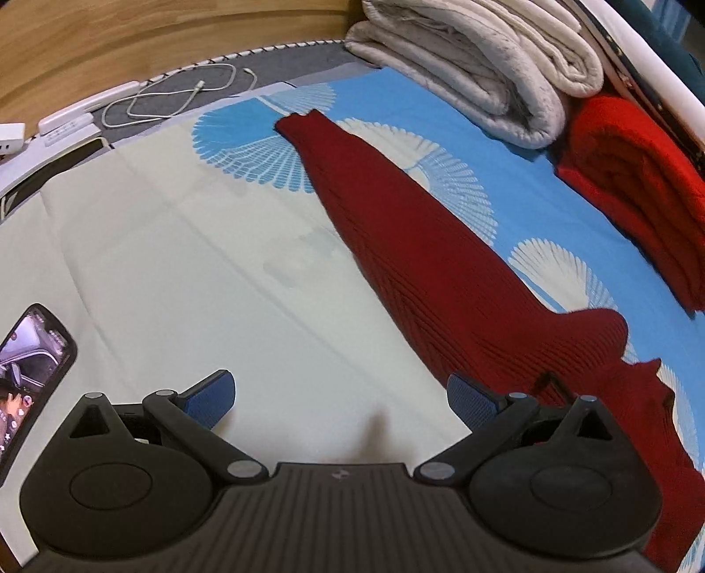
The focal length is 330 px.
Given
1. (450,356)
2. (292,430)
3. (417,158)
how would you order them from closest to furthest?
(292,430)
(450,356)
(417,158)

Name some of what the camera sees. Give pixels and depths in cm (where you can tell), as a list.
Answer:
- bed sheet (176, 247): 26.4 cm
- dark red ribbed knit garment (423, 251): 30.6 cm
- folded bright red knit (639, 194)
- phone (31, 375)
- white cable (176, 95)
- folded white quilt (485, 66): 50.1 cm

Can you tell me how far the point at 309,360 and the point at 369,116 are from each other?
413 millimetres

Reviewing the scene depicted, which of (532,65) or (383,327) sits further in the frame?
(532,65)

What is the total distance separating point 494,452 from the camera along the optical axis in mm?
66

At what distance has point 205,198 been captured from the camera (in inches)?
11.88

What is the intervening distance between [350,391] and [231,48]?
2.245ft

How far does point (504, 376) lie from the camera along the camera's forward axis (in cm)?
24.5

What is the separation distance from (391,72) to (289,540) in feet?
2.567

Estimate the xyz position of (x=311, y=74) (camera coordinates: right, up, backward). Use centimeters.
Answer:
(-6.2, 42.2, -52.9)

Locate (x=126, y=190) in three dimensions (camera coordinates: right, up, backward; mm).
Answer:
(-234, 112, -285)

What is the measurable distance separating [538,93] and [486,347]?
0.513 metres

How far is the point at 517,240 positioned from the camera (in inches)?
15.11

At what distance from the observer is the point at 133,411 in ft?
0.269

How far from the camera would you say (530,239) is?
395 millimetres

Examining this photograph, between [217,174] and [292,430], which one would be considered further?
[217,174]

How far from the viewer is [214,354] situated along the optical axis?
22.3cm

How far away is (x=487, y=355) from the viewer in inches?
10.09
